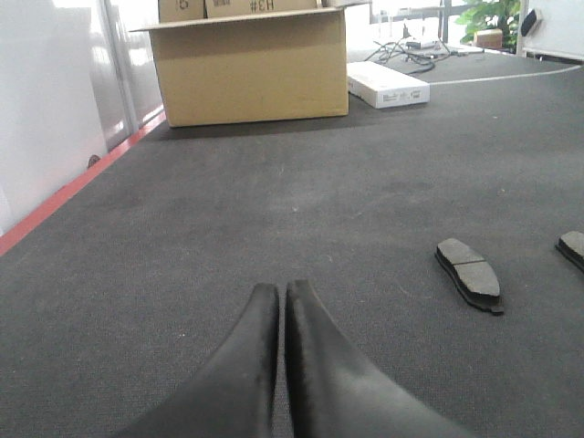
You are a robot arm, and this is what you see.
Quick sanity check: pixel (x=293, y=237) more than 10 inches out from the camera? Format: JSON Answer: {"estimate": true}
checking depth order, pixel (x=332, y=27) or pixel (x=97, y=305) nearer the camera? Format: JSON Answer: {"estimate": "pixel (x=97, y=305)"}
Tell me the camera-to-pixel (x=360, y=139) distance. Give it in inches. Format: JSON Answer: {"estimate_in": 35.9}
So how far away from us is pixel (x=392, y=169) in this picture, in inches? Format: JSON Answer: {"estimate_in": 28.7}
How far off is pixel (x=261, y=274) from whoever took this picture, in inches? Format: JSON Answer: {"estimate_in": 18.6}
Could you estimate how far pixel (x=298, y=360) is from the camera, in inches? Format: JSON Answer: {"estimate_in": 3.5}
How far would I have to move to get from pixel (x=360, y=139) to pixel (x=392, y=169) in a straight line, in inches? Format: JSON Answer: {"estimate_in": 7.8}
